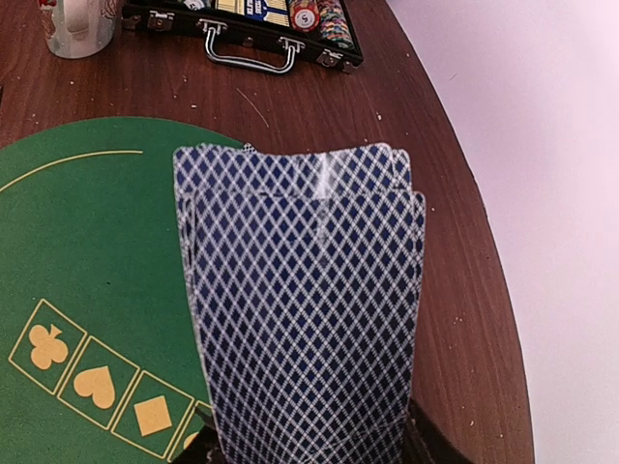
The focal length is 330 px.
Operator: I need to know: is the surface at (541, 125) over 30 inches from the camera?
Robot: No.
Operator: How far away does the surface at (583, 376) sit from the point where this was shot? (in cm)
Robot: 33.2 centimetres.
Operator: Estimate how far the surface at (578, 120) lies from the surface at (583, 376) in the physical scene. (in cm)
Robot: 36.6 centimetres.
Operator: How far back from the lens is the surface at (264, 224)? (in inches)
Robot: 2.6 inches.
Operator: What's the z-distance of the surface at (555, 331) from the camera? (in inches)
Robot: 14.9 inches.
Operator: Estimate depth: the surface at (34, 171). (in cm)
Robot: 19.3 centimetres.
